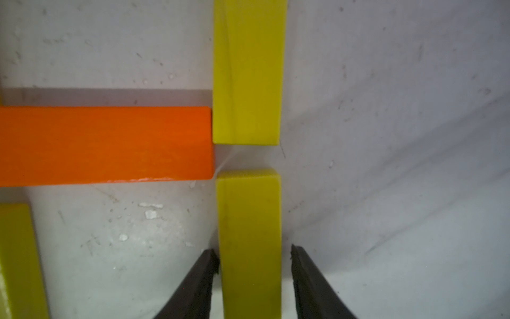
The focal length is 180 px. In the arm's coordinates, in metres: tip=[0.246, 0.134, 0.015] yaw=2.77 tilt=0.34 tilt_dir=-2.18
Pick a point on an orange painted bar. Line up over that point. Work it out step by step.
Orange painted bar: at (104, 143)
Spot straight below the gripper: (253, 259)
Error right in the picture ≈ -0.059 m
Error up in the picture ≈ 0.058 m
Picture right, in the arm's axes = (cos(yaw), sin(yaw)) = (cos(2.77), sin(2.77)) = (-0.932, 0.363)
Picture up, in the arm's axes = (-sin(yaw), cos(yaw)) = (-0.363, -0.932)
Move = error right × picture right + error up × picture up = -0.059 × (-0.932, 0.363) + 0.058 × (-0.363, -0.932) = (0.034, -0.075) m
New position = tip + move = (0.246, 0.134) + (0.034, -0.075) = (0.280, 0.059) m
Distance to move = √(0.034² + (-0.075)²) = 0.082 m
Lined up before moving (within 0.02 m)? 0.082 ≥ 0.02, so no
